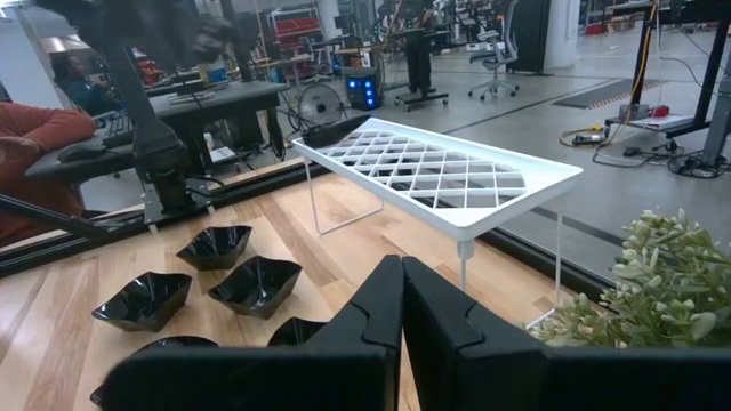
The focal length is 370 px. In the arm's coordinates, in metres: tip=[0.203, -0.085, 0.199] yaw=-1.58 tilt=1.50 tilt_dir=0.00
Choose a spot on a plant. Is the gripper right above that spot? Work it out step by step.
Plant: pixel (668, 301)
Spot straight below the gripper: below the picture
Offset right in the picture ~ 0.097 m
Offset up in the picture ~ 0.017 m
Picture right, in the arm's axes = (cos(yaw), sin(yaw)) = (cos(-1.58), sin(-1.58)) = (-0.009, -1.000)
Picture up, in the arm's axes = (-sin(yaw), cos(yaw)) = (1.000, -0.009)
Move = offset right * picture right + offset up * picture up = 0.097 * (-0.009, -1.000) + 0.017 * (1.000, -0.009) = (0.016, -0.097) m
New position = tip + move = (0.203, -0.085) + (0.016, -0.097) = (0.219, -0.182) m
Length of the move = sqrt(0.016**2 + (-0.097)**2) = 0.098 m
Lined up (within 0.02 m)? 0.098 >= 0.02, so no
